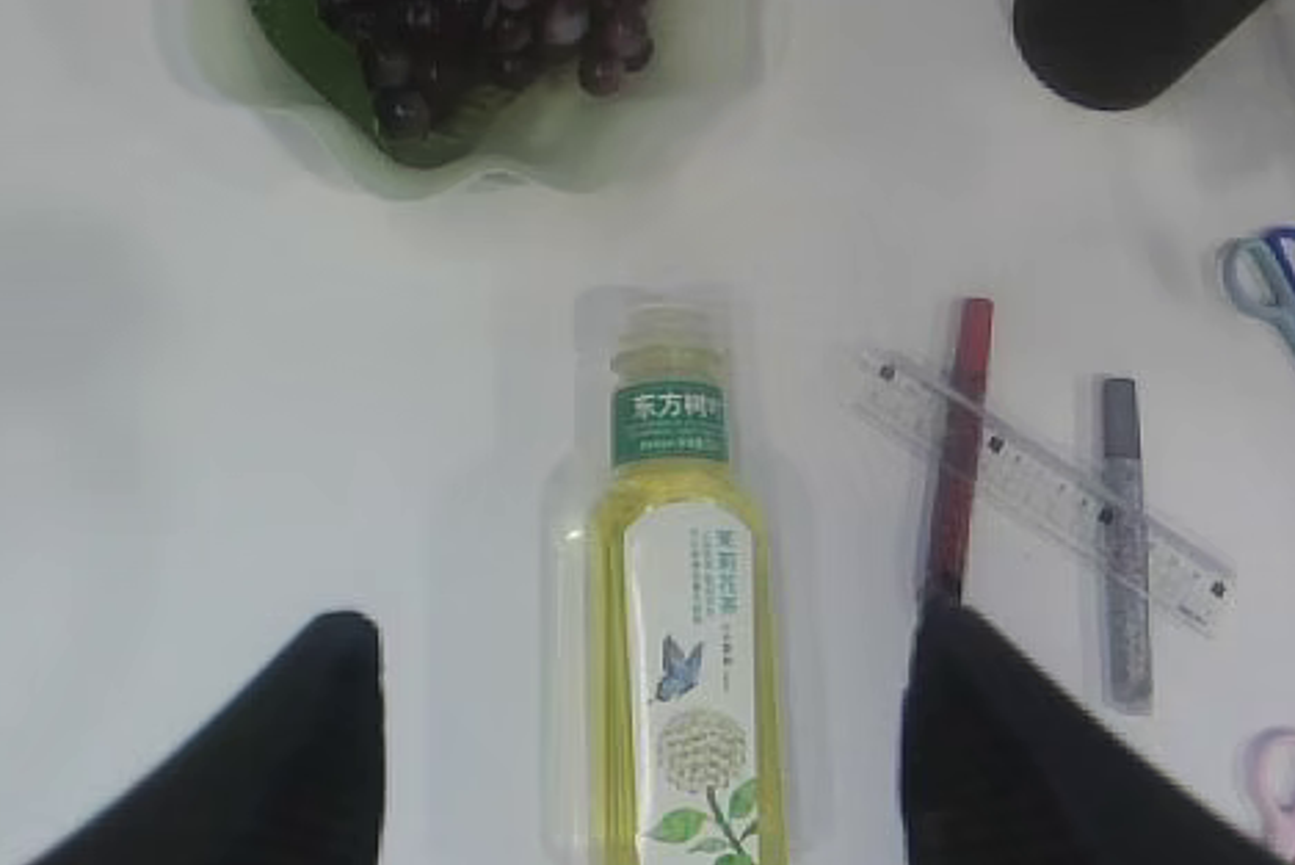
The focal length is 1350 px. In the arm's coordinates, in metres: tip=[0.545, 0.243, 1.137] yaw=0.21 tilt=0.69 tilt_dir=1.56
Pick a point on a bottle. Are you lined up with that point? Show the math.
Bottle: pixel (688, 780)
Spot straight below the gripper: (438, 752)
Offset right in the picture ≈ 0.075 m
Offset up in the picture ≈ -0.008 m
Picture right, in the arm's axes = (cos(yaw), sin(yaw)) = (cos(0.21), sin(0.21)) = (0.978, 0.208)
Picture up, in the arm's axes = (-sin(yaw), cos(yaw)) = (-0.208, 0.978)
Move = offset right × picture right + offset up × picture up = 0.075 × (0.978, 0.208) + (-0.008) × (-0.208, 0.978) = (0.075, 0.008) m
New position = tip + move = (0.545, 0.243) + (0.075, 0.008) = (0.620, 0.251) m
Length of the move = √(0.075² + 0.008²) = 0.075 m
Lined up (within 0.02 m)? 0.075 ≥ 0.02, so no
